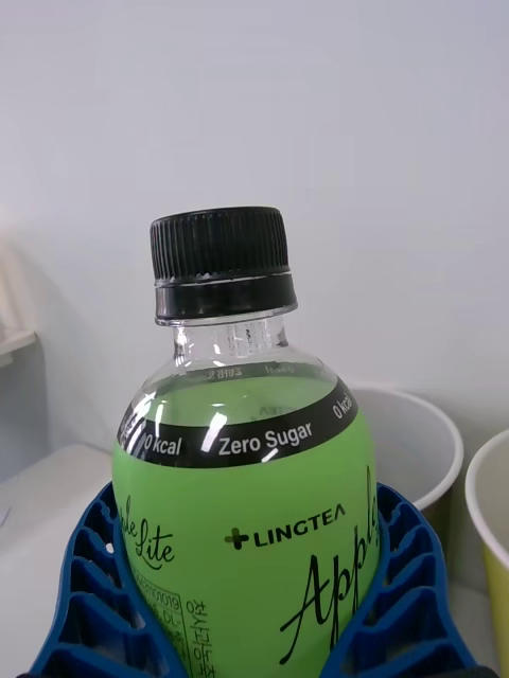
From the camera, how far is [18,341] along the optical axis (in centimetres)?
73.9

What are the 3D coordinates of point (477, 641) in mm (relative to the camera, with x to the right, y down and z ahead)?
(219, 295, 403)

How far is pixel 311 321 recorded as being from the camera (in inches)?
16.60

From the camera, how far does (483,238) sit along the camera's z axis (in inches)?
12.40

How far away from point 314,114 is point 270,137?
0.151ft

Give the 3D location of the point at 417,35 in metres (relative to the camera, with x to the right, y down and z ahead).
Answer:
(0.116, -0.216, 0.291)

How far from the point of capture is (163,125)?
439 millimetres

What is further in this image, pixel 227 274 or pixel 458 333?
pixel 458 333

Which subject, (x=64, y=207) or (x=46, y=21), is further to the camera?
(x=64, y=207)

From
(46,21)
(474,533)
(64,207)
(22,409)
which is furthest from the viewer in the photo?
(22,409)

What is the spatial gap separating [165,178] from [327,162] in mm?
194

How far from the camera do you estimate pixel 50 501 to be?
736 millimetres

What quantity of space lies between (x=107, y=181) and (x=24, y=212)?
212 mm

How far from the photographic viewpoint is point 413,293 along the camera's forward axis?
35.7 centimetres

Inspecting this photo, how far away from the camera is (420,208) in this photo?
331mm

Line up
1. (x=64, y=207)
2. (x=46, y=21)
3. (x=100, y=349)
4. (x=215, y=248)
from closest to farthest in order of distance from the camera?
1. (x=215, y=248)
2. (x=46, y=21)
3. (x=64, y=207)
4. (x=100, y=349)

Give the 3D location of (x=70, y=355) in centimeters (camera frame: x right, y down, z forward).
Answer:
(-31.7, 2.7, 71.9)

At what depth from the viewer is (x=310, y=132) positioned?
35.7 cm

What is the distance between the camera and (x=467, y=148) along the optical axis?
299mm

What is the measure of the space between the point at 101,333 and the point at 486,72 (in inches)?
22.26

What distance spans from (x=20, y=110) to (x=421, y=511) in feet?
2.188

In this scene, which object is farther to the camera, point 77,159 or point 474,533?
point 77,159

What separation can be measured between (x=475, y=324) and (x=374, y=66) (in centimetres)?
21.6
